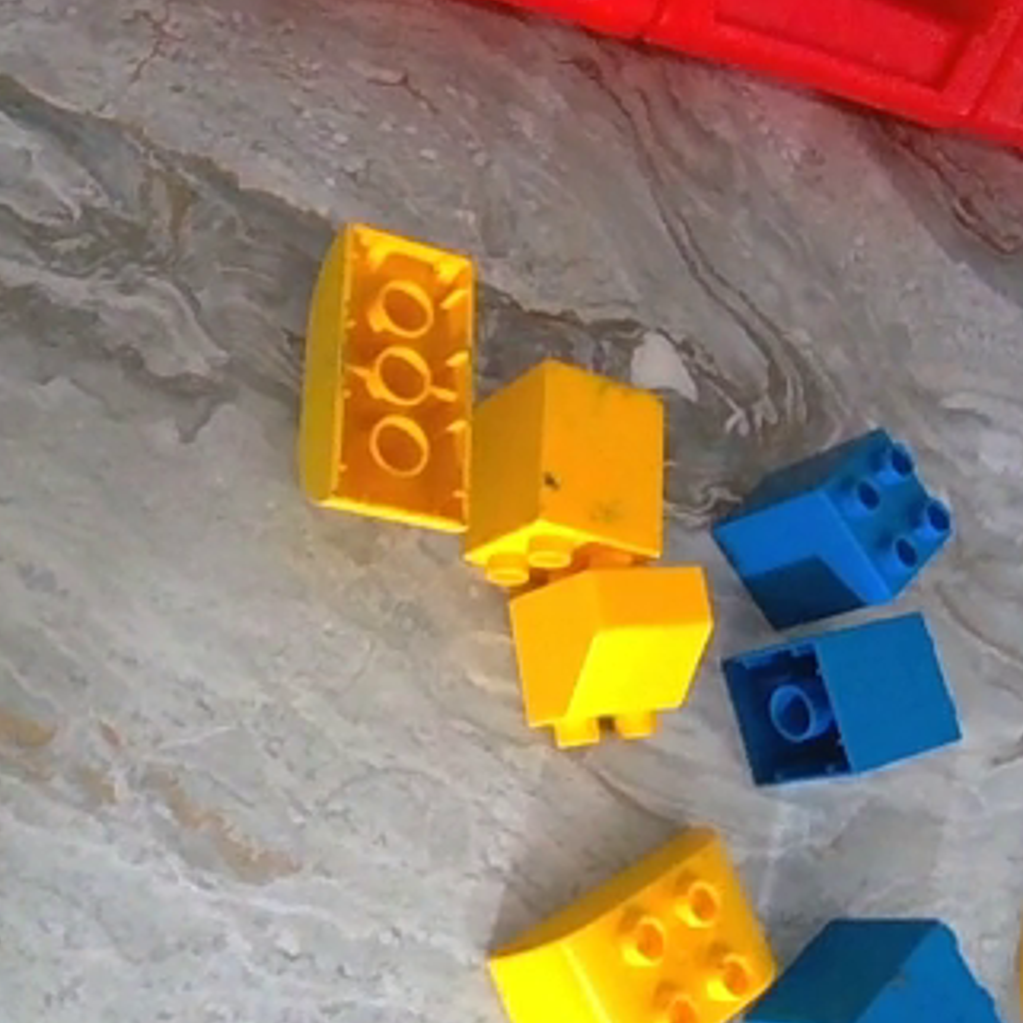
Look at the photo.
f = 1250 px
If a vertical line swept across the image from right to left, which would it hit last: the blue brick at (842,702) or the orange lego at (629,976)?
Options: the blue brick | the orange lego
the orange lego

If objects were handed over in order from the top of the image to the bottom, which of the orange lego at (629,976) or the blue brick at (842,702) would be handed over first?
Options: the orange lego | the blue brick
the blue brick

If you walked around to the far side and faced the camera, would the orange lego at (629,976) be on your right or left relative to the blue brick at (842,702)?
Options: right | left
right

